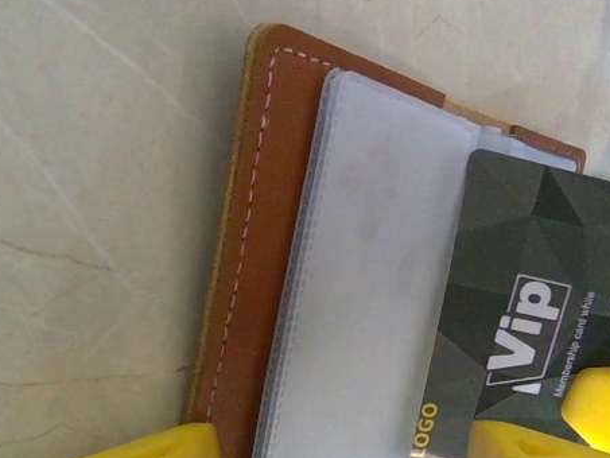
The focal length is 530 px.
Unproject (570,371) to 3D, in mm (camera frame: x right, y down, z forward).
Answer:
(70, 38, 134)

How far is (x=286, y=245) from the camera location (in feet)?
0.297

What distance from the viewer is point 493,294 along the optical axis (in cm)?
12.9

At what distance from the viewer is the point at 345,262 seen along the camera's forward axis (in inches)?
3.90

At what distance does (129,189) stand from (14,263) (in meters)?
0.018

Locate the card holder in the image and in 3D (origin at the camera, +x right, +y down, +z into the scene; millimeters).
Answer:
(245, 264), at (-9, 6, 86)

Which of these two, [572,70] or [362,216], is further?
[572,70]

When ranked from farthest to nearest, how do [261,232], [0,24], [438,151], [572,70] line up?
[572,70], [438,151], [261,232], [0,24]

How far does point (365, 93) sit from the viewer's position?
94 mm

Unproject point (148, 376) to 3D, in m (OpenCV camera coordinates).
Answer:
(-0.025, 0.024, 0.087)

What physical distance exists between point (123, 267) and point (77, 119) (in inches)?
0.87

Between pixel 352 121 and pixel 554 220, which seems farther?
pixel 554 220

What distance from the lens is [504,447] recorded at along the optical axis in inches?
2.93

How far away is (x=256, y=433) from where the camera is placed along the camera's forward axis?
95 millimetres

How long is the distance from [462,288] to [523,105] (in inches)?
2.83

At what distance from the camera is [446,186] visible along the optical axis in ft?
0.391

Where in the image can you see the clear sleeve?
(360, 303)

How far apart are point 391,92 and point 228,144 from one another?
1.28 inches

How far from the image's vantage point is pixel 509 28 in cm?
15.0

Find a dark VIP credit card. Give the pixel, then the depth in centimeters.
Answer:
(535, 291), 13.0 centimeters
